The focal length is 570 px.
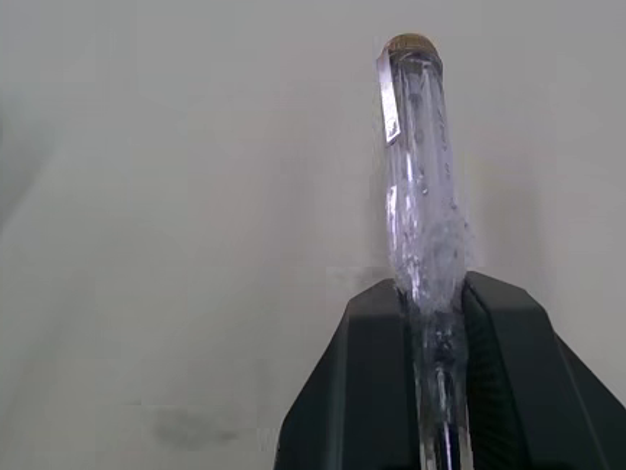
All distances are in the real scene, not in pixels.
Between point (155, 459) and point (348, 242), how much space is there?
0.068 meters

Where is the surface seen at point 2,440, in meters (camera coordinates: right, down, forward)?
(-0.068, 0.045, 0.131)

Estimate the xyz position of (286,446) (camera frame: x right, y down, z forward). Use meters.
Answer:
(-0.003, 0.024, 0.064)

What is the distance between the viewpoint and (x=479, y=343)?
0.243ft

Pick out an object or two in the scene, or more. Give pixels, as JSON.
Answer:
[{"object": "clear-handled screwdriver", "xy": [416, 173]}]

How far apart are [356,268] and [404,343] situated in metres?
0.075

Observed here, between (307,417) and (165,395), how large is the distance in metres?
0.076

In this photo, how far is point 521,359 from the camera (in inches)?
2.56

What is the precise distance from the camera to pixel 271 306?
142mm

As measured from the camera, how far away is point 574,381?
0.063m

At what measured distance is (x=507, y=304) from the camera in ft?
0.243

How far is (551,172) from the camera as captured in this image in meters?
0.155

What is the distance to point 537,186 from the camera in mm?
153

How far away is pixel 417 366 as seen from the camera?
83mm
